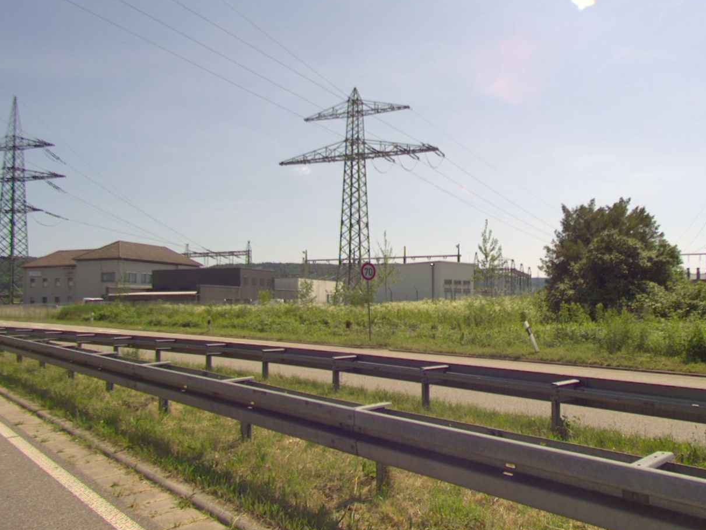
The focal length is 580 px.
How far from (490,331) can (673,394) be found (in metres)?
11.8

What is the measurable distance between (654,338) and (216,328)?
27960 mm

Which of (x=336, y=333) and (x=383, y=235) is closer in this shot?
(x=336, y=333)

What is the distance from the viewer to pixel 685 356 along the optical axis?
14340 mm

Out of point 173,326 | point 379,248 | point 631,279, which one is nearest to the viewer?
point 631,279

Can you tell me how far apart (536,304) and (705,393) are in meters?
17.8

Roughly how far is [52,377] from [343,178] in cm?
5294

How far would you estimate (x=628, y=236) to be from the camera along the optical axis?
2604 cm

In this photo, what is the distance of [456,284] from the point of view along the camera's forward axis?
39427 mm

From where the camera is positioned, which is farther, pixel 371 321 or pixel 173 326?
pixel 173 326

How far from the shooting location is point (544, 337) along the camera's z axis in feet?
65.6

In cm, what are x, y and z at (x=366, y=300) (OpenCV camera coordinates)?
(93, 214, 3624)

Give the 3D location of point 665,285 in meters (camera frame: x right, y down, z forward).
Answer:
(14.08, 0.89, 24.76)

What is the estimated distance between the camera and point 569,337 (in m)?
19.3

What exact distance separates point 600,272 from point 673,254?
11.0 ft

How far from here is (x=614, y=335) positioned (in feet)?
53.9

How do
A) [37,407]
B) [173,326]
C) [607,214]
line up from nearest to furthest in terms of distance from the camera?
1. [37,407]
2. [607,214]
3. [173,326]

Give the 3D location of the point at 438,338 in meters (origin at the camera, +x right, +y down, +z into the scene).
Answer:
(3.42, 2.83, 22.75)

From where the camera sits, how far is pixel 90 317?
197 feet

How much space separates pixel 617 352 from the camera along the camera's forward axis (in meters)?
15.9

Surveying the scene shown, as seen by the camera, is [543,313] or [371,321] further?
[371,321]

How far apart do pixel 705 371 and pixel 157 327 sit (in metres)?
37.7

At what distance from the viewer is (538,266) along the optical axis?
29.1 m
